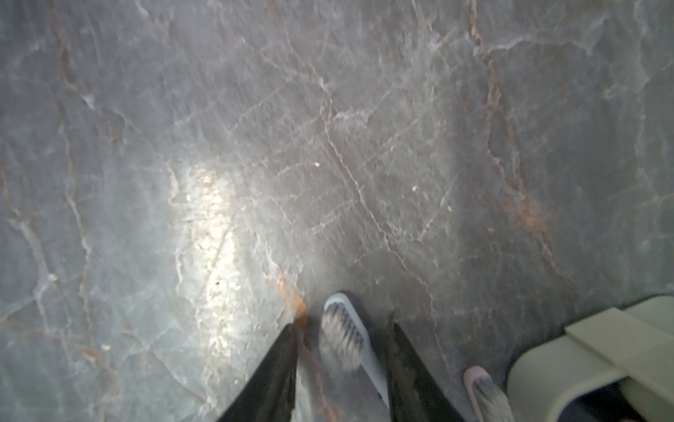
depth from camera for point (420, 240)
Reply in plain English.

Roughly 3.7 inches.

Work out how far point (607, 295) is from the camera's viewpoint. Reply in plain English.

About 3.8 inches.

For this image, determine the depth of point (461, 112). Reply in plain English.

Close to 3.6 inches.

Is it more than 1 inch from the camera to point (192, 117)? (yes/no)

yes

What's the camera depth reading for point (381, 268)? Reply in plain English.

That's 3.7 inches.

depth of point (140, 203)
Reply in plain English.

Approximately 3.7 inches.

Depth of point (209, 233) from the viewer? Reply in plain English.

3.7 inches, roughly.

